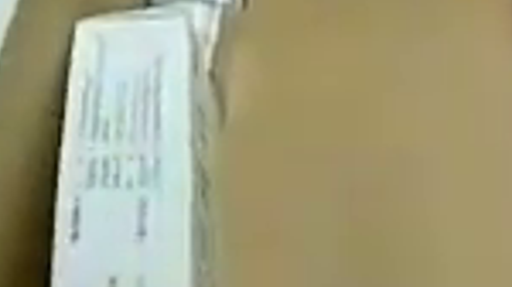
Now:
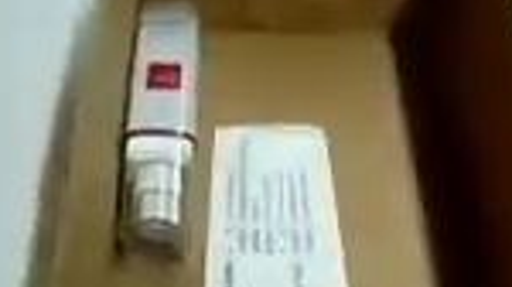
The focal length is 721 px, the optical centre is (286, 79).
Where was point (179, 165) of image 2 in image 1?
[220, 4]
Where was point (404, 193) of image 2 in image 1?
[509, 62]
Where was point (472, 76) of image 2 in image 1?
out of view
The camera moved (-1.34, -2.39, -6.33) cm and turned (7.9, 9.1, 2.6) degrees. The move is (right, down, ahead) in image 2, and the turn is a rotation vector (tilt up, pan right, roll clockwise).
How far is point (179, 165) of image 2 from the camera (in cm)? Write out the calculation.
In image 1: (220, 4)
Lens distortion: small
With the camera's turn undone = (220, 4) rotated by (-7.9, -9.1, -2.6) degrees = (101, 109)
Disparity in x = 101 - 179 = -78 px
Pixels from centre = 101 - 286 = -185 px
Depth = (focal length · move right - pixels from centre · move ahead) / disparity = (721 · (-1.34) - (-185) · (-6.33)) / (-78) = (-966.14 - 1171.05) / (-78) = -2137.19 / (-78) = 27.4 cm
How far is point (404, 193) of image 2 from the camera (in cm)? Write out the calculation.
In image 1: (509, 62)
Lens distortion: too large to triangulate
Estimated depth ≈ 30.0 cm
